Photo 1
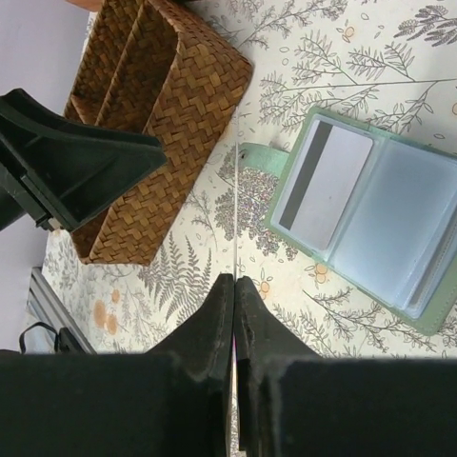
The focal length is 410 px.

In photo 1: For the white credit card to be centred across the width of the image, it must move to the left.
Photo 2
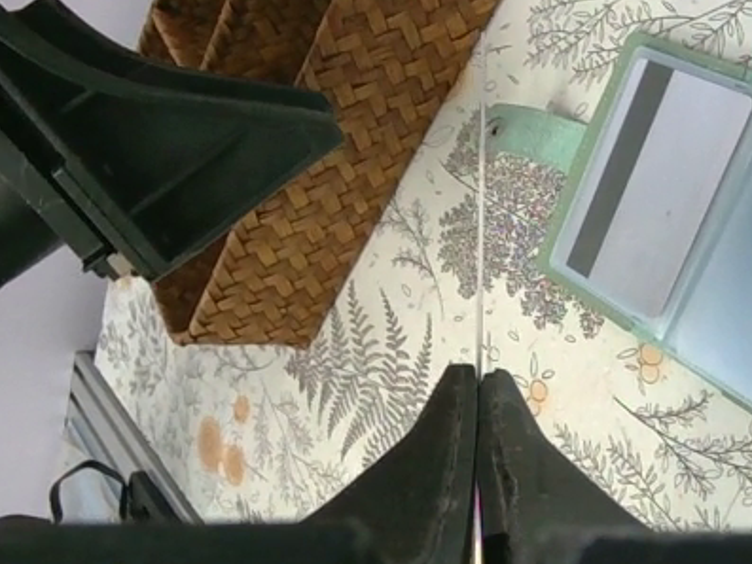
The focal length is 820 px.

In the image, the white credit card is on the right.
